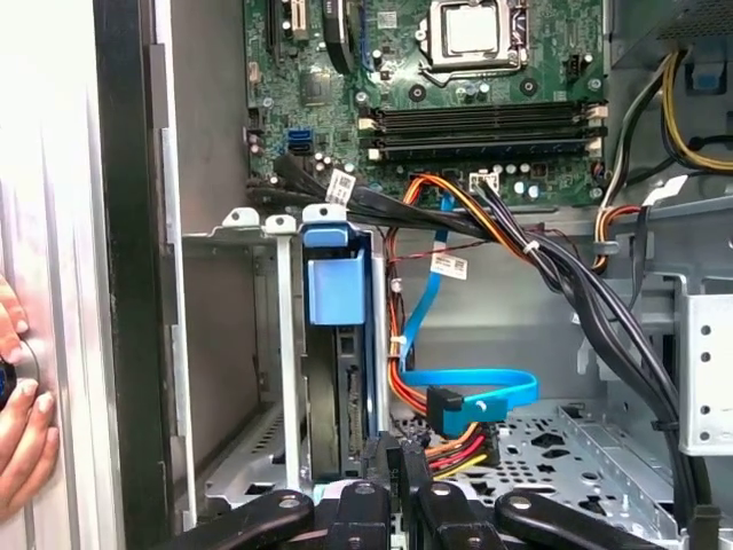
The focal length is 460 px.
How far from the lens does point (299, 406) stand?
193 mm

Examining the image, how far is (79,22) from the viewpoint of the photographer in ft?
1.137

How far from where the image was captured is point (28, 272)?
36.1cm

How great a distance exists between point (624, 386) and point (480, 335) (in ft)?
0.322

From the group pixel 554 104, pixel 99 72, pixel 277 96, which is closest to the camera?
pixel 99 72

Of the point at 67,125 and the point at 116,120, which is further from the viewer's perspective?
the point at 67,125

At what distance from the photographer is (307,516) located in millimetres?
100

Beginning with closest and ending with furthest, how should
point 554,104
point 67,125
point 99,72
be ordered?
point 99,72
point 554,104
point 67,125

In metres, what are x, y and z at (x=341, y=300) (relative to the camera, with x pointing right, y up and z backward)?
(-0.009, -0.008, -0.182)

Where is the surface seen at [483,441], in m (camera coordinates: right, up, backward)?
(0.047, -0.063, -0.178)

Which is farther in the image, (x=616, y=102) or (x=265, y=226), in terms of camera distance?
(x=616, y=102)

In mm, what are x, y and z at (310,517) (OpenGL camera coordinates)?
(-12, -53, -101)

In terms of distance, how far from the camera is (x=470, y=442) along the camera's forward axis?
17.5 cm

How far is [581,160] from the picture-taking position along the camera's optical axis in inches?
12.06

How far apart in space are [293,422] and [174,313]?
6.5cm

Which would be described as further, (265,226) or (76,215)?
(76,215)

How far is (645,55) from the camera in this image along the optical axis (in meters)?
0.291

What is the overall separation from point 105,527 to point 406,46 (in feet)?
1.446

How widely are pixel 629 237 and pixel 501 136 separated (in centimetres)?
10.3

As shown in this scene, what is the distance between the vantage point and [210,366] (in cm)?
25.1

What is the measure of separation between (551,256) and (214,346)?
7.81 inches

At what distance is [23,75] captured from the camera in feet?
1.159
